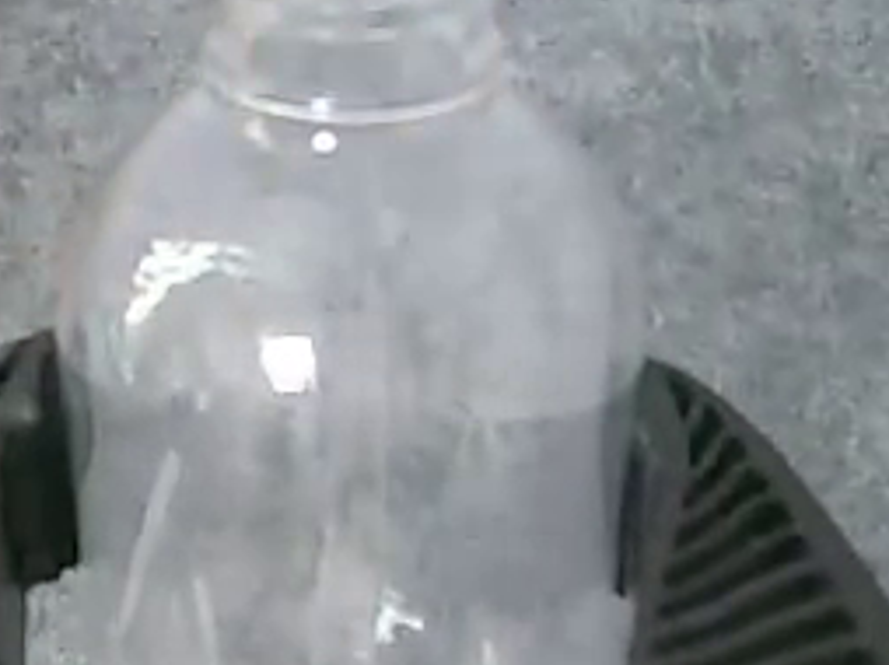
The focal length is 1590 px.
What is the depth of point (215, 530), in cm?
12.7
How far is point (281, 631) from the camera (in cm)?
13.0
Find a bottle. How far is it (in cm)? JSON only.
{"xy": [351, 309], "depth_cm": 12.3}
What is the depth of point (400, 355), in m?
0.122
